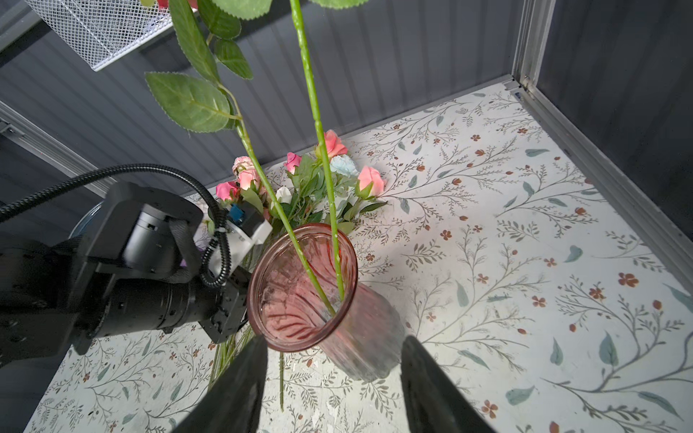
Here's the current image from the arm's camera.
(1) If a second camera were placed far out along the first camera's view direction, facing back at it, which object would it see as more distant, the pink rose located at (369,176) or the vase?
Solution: The vase
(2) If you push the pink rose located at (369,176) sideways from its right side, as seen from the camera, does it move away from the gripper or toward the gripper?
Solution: Toward the gripper
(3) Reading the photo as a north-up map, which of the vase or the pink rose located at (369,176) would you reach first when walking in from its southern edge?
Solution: The vase
